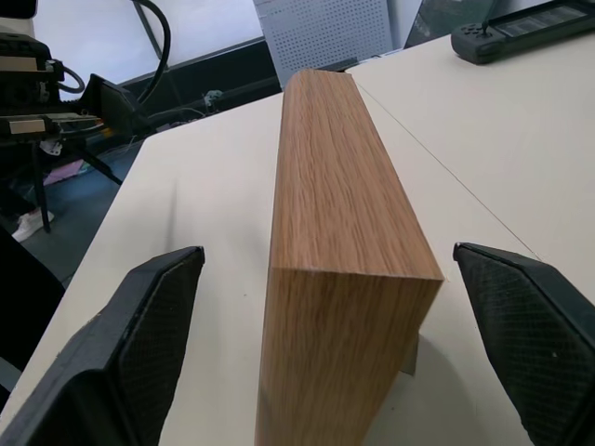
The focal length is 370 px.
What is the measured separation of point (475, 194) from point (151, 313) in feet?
0.915

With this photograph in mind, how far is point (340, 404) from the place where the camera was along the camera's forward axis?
0.325 ft

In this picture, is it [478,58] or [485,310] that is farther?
[478,58]

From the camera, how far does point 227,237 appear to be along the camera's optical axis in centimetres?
33.9

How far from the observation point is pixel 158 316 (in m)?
0.070

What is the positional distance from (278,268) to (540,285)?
5.1cm

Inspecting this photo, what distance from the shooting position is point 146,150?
598 millimetres

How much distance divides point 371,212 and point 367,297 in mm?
20

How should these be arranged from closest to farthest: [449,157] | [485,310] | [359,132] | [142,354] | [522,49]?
[142,354]
[485,310]
[359,132]
[449,157]
[522,49]

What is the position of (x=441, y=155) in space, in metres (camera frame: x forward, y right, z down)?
(0.342, 0.139, -0.063)

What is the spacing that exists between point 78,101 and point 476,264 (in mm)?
257

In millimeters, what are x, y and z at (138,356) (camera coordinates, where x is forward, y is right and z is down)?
(62, -26, 23)

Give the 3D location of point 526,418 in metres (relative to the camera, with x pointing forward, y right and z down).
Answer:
(0.072, 0.047, 0.039)

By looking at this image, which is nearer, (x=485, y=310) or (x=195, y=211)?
(x=485, y=310)

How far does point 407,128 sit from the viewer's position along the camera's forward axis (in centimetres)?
40.2

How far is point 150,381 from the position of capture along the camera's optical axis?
6.6 cm

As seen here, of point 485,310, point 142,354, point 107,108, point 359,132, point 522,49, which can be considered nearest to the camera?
point 142,354

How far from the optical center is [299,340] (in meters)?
0.084

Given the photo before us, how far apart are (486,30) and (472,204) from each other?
1.169ft

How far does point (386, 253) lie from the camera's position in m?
0.073

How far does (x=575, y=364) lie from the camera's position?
0.195 ft

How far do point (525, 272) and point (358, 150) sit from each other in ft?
0.193
